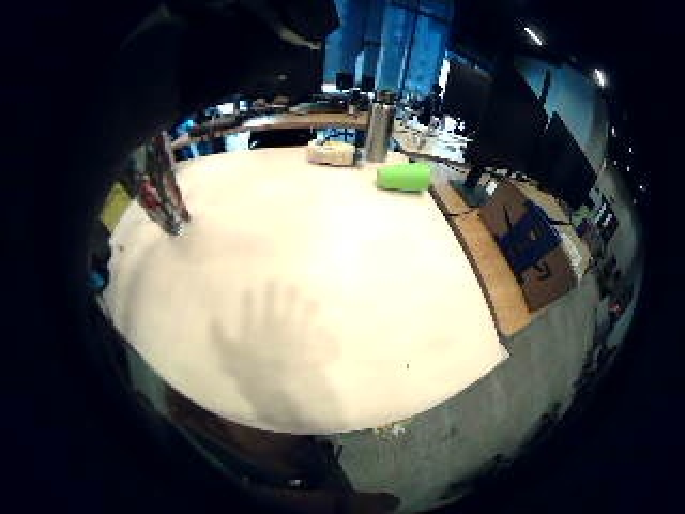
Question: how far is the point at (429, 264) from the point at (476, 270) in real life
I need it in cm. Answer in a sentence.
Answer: I'd say 20.9 cm.

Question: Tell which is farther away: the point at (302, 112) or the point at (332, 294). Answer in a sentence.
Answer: I think the point at (302, 112).

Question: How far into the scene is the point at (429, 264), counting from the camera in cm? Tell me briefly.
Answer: Looks like 33.8 cm.

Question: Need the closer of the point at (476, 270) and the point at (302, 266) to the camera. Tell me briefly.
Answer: The point at (302, 266), it seems.

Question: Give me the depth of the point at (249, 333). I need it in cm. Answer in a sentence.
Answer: It's about 21.0 cm away.

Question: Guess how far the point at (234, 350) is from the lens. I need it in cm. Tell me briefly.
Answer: Approximately 18.7 cm.

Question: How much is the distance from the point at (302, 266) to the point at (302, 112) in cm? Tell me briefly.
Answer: Looks like 87.3 cm.

